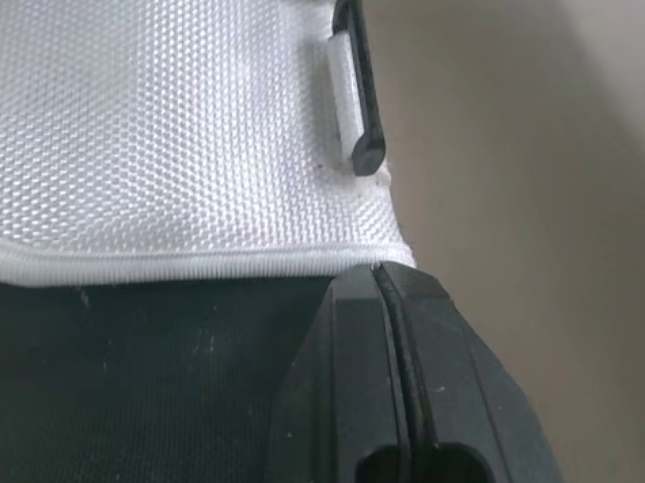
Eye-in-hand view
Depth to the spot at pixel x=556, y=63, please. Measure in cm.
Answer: 17.1
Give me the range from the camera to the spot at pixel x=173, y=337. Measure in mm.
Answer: 92
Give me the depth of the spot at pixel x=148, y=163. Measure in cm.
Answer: 10.2
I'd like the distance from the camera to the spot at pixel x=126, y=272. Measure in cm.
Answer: 9.4
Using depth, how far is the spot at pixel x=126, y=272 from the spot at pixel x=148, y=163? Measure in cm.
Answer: 2.2
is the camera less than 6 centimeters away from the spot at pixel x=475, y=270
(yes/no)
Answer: No
